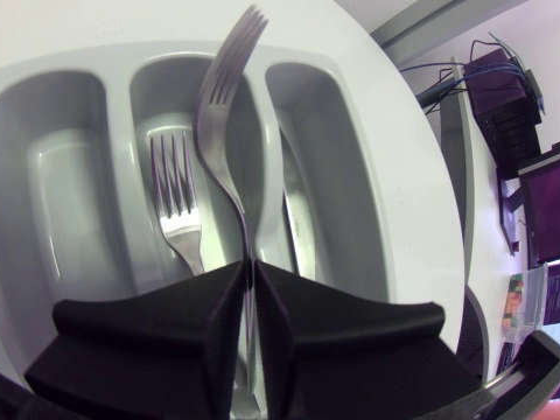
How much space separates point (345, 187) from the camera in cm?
16.4

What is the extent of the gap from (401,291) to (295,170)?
0.176 metres

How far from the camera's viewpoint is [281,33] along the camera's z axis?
0.212m

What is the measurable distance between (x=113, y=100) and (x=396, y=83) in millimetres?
354

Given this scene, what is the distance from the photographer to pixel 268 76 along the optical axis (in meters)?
0.129

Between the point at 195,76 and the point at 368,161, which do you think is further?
the point at 368,161

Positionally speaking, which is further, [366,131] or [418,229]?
[418,229]

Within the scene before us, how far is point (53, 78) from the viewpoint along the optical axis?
0.066m

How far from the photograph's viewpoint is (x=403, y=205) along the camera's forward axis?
0.266 m

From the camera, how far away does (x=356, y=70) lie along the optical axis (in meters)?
0.264

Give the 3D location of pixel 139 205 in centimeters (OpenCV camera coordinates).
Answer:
(-5.3, -0.1, 9.0)

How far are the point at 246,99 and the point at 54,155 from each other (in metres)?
0.110

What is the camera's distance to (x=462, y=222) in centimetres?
47.2

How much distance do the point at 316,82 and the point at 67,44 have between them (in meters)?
0.174

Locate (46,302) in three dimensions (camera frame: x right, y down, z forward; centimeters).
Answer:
(-11.9, 5.1, 9.1)

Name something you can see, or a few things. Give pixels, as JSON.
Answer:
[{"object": "fork", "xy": [214, 131]}]

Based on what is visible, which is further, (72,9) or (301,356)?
(72,9)

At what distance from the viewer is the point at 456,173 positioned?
55.0cm
